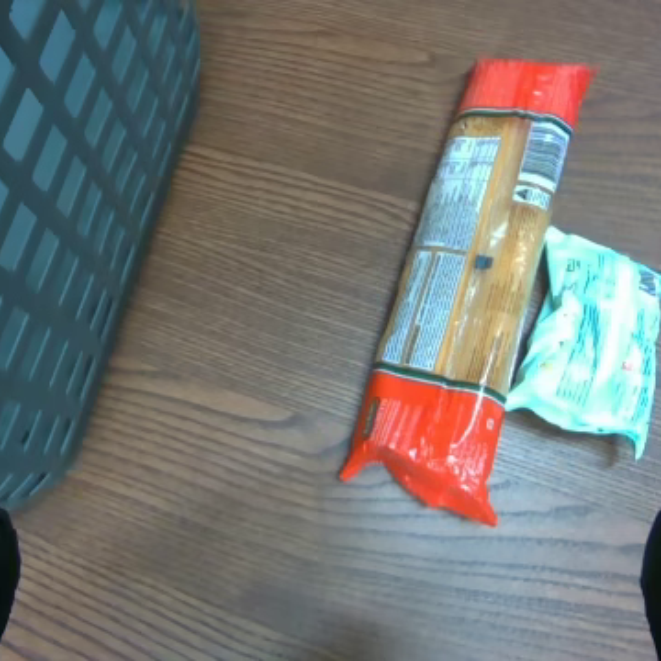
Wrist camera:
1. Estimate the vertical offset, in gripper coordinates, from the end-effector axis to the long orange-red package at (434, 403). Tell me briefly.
It's 4.2 inches down.
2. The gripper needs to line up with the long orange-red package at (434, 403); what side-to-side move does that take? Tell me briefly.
About 2.5 inches to the right, I think.
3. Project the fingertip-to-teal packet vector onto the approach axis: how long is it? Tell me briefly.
About 8.5 inches.
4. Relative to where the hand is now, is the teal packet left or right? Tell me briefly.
Right.
